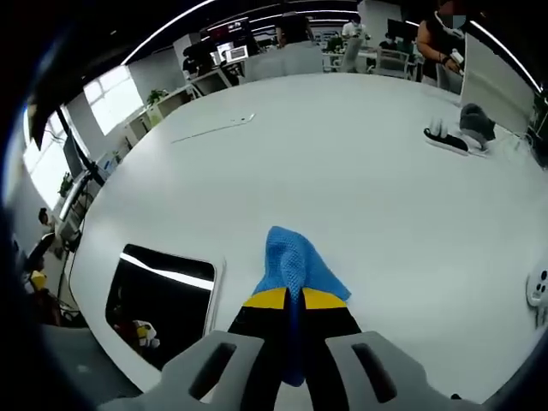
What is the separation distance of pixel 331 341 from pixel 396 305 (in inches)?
4.53

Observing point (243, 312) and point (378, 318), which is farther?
point (378, 318)

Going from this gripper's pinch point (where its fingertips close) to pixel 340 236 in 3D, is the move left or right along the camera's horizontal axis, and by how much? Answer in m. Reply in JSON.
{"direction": "right", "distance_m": 0.049}

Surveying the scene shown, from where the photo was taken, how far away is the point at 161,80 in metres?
3.26

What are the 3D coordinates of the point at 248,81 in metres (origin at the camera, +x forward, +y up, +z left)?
(0.902, 0.784, 0.213)

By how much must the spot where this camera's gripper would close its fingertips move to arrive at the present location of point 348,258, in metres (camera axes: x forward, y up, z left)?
(0.039, 0.006, -0.053)

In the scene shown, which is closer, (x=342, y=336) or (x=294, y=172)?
(x=342, y=336)

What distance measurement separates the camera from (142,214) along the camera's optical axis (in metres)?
0.28

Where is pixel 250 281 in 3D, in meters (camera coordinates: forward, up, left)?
(0.169, -0.073, 0.033)

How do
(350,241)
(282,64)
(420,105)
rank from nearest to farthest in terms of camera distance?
(350,241) < (420,105) < (282,64)

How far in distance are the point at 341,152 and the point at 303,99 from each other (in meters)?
0.30

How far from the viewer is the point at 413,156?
0.783 ft

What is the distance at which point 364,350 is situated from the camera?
0.163 ft

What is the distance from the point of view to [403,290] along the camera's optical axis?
131mm

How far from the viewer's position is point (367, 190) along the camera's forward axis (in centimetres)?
21.4

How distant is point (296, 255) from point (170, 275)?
17.3 cm

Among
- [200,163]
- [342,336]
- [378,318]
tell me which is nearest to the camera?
[342,336]

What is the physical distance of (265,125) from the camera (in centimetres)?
38.4

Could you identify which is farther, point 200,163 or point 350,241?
point 200,163

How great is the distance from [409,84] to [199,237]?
3.229ft

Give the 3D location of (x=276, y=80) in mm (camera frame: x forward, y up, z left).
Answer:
(730, 630, 30)

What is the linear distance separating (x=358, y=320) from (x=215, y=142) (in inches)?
16.71

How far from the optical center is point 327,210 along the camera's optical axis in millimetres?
207

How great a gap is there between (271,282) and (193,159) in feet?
1.15

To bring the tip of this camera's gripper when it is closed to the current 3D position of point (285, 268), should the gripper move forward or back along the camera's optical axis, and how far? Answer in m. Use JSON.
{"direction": "back", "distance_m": 0.019}

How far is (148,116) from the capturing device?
271.5 cm

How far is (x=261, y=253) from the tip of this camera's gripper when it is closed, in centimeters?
6.9
